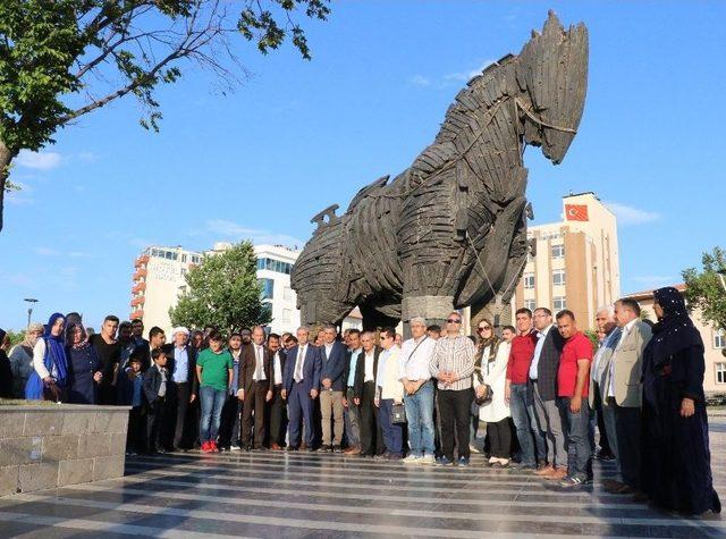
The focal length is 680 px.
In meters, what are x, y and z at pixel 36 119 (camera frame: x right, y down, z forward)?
(-3.64, -1.67, 7.56)

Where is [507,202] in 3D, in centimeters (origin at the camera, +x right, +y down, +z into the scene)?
(203, -94, 950)

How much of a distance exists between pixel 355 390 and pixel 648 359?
511 centimetres

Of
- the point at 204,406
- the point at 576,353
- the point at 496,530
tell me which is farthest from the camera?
the point at 204,406

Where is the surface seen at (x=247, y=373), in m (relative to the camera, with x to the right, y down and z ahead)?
(-1.84, 1.67, 10.82)

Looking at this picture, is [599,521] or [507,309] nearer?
[599,521]

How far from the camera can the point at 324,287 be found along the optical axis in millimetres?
11586

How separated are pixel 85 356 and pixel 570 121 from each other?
6.87 m

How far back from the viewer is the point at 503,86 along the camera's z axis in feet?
30.6

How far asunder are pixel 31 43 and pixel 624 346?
6.77m

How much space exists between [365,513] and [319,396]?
5.65 metres

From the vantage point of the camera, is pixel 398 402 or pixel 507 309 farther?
pixel 507 309

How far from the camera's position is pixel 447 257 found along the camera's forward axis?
9.35m

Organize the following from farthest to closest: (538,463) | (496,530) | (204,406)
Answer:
(204,406), (538,463), (496,530)

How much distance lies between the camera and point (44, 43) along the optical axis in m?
7.21

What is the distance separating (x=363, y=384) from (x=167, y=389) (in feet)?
9.43

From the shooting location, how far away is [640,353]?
20.2ft

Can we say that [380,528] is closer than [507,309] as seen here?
Yes

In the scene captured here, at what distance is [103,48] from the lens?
8.62m

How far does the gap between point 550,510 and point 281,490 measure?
2.44 metres

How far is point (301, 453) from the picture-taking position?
1003 cm

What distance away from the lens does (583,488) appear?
21.3ft

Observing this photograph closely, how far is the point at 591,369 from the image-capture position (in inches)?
299
